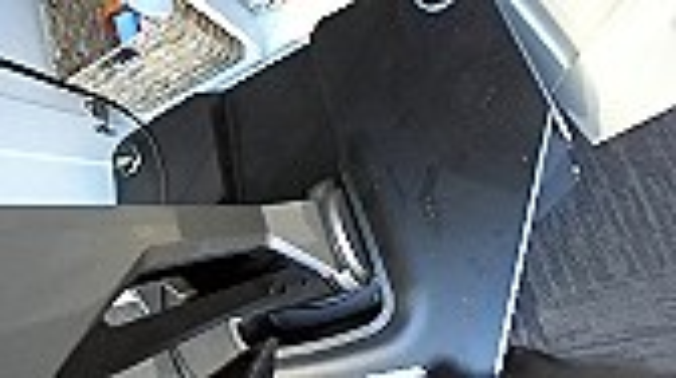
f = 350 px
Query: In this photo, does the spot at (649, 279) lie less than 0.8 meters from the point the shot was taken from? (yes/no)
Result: Yes
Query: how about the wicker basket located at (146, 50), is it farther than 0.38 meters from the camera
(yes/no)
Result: Yes
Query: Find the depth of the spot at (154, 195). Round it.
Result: ~0.57 meters
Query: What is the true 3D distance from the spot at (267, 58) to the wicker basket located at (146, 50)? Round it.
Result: ~0.23 meters
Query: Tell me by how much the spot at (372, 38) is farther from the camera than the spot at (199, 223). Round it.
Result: ~0.25 meters
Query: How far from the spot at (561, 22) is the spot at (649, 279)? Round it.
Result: ~0.45 meters
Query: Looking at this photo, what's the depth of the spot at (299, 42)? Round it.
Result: ~0.71 meters
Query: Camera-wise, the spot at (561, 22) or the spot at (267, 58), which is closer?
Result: The spot at (561, 22)
